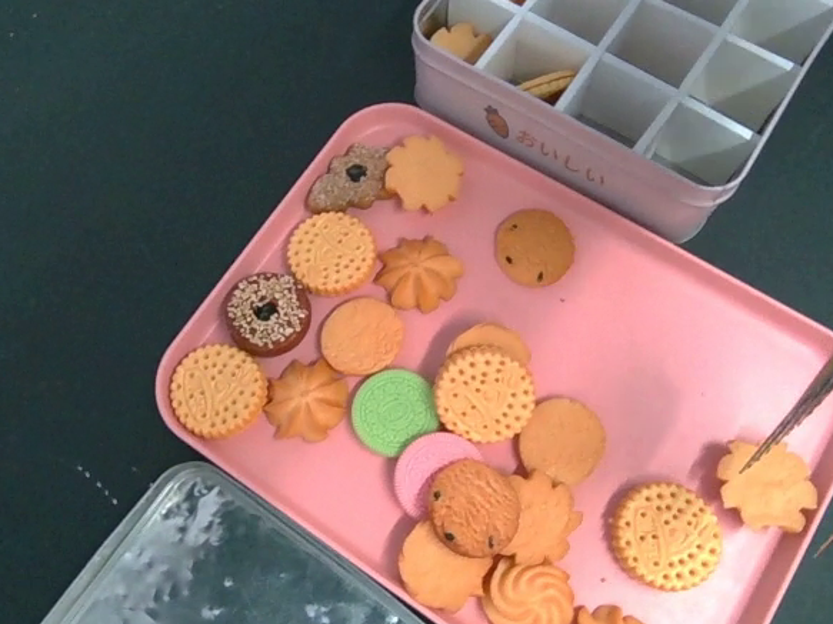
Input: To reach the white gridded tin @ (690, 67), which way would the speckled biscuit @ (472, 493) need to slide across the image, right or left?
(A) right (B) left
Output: A
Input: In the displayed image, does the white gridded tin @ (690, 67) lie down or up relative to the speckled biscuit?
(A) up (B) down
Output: A
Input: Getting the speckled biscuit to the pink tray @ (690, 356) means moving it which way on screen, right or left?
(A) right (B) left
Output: A
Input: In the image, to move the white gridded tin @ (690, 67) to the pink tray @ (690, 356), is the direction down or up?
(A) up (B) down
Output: B
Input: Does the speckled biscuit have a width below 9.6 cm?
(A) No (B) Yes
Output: B
